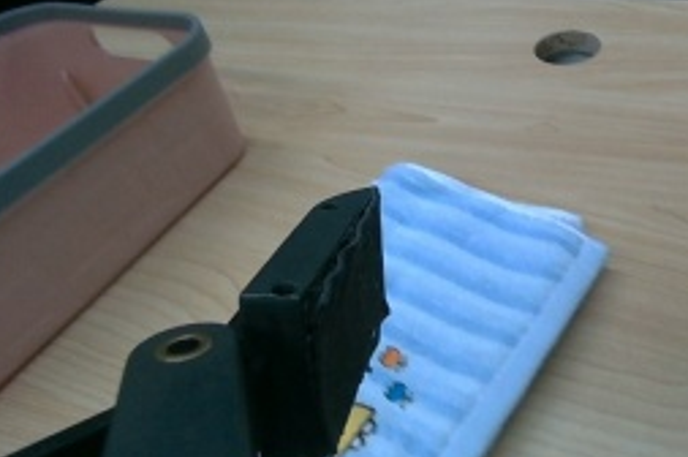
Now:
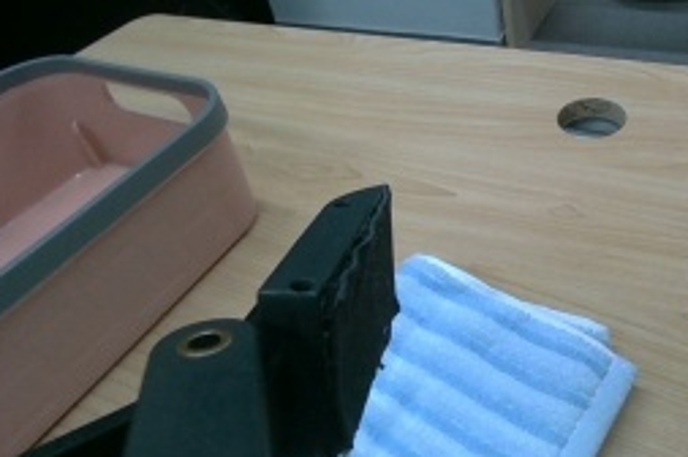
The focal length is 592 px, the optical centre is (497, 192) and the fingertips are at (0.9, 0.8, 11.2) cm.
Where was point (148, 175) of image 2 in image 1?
[129, 97]
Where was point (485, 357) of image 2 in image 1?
[463, 246]
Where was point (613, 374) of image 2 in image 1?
[585, 252]
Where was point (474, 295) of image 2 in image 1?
[453, 194]
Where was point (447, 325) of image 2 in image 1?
[427, 221]
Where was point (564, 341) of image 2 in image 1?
[538, 226]
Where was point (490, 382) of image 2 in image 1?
[469, 266]
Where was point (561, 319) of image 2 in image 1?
[536, 210]
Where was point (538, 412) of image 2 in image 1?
[514, 288]
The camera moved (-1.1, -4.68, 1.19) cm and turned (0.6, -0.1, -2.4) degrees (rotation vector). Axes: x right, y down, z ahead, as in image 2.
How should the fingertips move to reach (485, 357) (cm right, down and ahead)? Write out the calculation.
Same point in image 1: (463, 246)
Lens distortion: small
Corrected for the turn = (463, 246) rotated by (-0.6, 0.1, 2.4) degrees = (462, 251)
Parallax in y = 251 − 357 = -106 px
Pixels from centre = 251 − 192 = 59 px
Depth = (focal length × move down − pixels from centre × move ahead) / parallax = (592 × (-4.68) − 59 × 1.19) / (-106) = (-2770.56 − 70.21) / (-106) = -2840.77 / (-106) = 26.8 cm
Right of the camera = (x − centre x) × depth / focal length = (485 − 497) × 26.8 / 592 = -0.5 cm
Down from the camera = (y − centre y) × depth / focal length = (357 − 192) × 26.8 / 592 = 7.5 cm
Offset = (right, down, depth) − fingertips = (-0.5, 7.5, 26.8) − (0.9, 0.8, 11.2) = (-1.4, 6.7, 15.6) cm
Between the fingers? no
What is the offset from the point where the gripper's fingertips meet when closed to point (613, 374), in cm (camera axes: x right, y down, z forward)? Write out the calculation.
Same point in image 1: (585, 252)
Lens distortion: small
Corrected for the turn = (585, 252) rotated by (-0.6, 0.1, 2.4) degrees = (583, 262)
Parallax in y = 262 − 374 = -112 px
Pixels from centre = 262 − 192 = 70 px
Depth = (focal length × move down − pixels from centre × move ahead) / parallax = (592 × (-4.68) − 70 × 1.19) / (-112) = (-2770.56 − 83.3) / (-112) = -2853.86 / (-112) = 25.5 cm
Right of the camera = (x − centre x) × depth / focal length = (613 − 497) × 25.5 / 592 = 5.0 cm
Down from the camera = (y − centre y) × depth / focal length = (374 − 192) × 25.5 / 592 = 7.8 cm
Offset = (right, down, depth) − fingertips = (5.0, 7.8, 25.5) − (0.9, 0.8, 11.2) = (4.1, 7.0, 14.3) cm
Between the fingers? no
